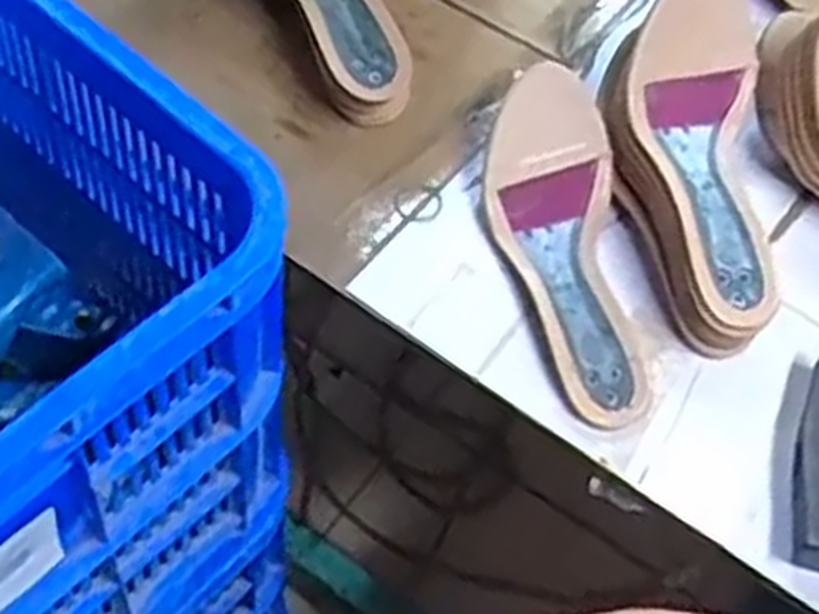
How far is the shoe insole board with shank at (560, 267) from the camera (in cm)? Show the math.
Edge pixels: (535, 63), (599, 428)
True size ~ 21.8 cm
Size in pixels = sqrt((599 - 535)**2 + (428 - 63)**2) = 371 px
Focal length ~ 1150 px
Depth = focal length * true size / size in pixels = 1150 * 21.8 / 371 = 67.6 cm
